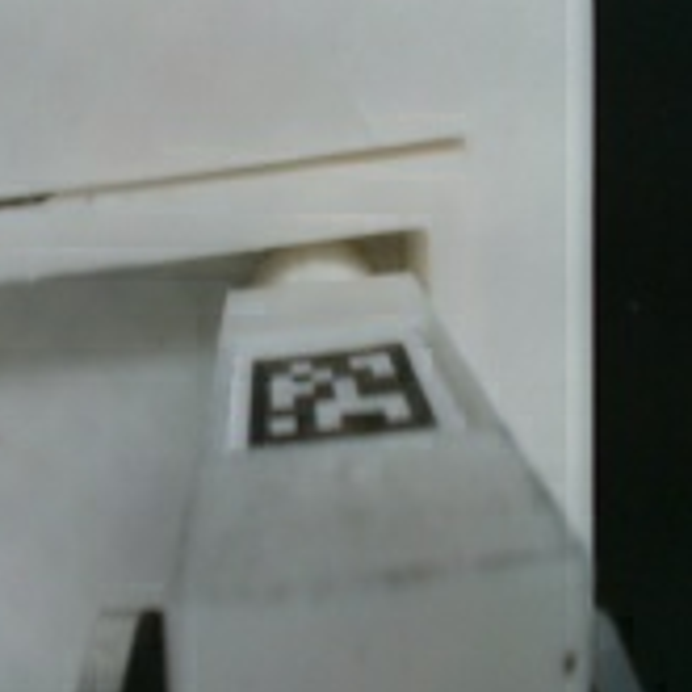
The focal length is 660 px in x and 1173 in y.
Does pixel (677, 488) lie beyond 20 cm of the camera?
No.
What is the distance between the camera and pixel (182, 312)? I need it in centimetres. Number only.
13.5
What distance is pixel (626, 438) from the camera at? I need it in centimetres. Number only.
14.9
